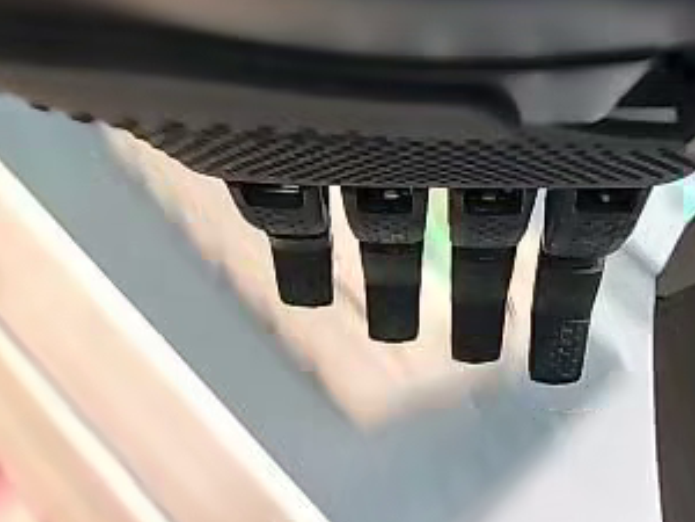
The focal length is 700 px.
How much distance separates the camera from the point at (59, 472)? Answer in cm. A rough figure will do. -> Around 36 centimetres
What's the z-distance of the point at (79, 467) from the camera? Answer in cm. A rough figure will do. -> Around 35 centimetres
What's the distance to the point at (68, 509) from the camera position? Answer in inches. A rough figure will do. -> Around 14 inches
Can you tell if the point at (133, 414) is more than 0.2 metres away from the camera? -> Yep
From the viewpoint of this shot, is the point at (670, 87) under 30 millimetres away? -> Nope
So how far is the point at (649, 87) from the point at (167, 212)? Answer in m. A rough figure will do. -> Around 0.65 metres
